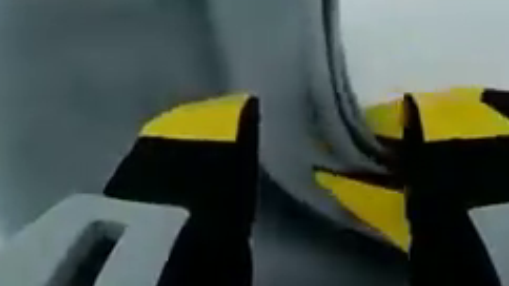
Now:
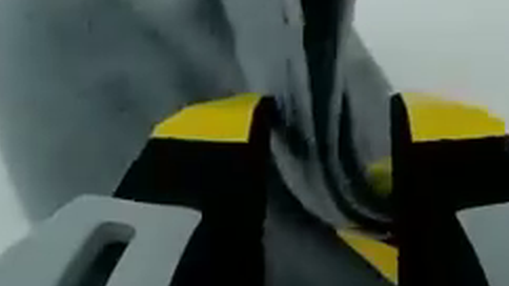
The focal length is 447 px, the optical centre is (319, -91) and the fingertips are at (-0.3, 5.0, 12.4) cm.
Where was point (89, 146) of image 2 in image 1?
[60, 146]
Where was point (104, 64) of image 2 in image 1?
[77, 62]
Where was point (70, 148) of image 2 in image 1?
[40, 148]
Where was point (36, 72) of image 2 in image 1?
[7, 69]
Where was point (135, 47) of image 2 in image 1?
[112, 46]
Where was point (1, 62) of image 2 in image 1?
out of view
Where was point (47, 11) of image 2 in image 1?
[21, 5]
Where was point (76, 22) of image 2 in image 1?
[51, 18]
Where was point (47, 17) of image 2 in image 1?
[21, 12]
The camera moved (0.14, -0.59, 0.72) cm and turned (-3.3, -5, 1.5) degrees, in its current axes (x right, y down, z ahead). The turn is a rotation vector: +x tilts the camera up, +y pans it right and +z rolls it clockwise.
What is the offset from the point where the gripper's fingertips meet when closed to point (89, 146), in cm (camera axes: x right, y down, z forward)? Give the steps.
Same point in image 1: (60, 146)
Lens distortion: too large to triangulate
Depth ≈ 13.4 cm
Right of the camera ≈ -8.7 cm
Down from the camera ≈ 8.9 cm
Offset = (right, down, depth) − fingertips = (-8.7, 8.9, 13.4) − (-0.3, 5.0, 12.4) = (-8.4, 3.9, 1.0) cm
Between the fingers? no
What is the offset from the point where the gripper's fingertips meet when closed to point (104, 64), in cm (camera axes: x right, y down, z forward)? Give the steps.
Same point in image 1: (77, 62)
Lens distortion: too large to triangulate
Depth ≈ 14.5 cm
Right of the camera ≈ -8.0 cm
Down from the camera ≈ 5.8 cm
Offset = (right, down, depth) − fingertips = (-8.0, 5.8, 14.5) − (-0.3, 5.0, 12.4) = (-7.7, 0.8, 2.1) cm
Between the fingers? no
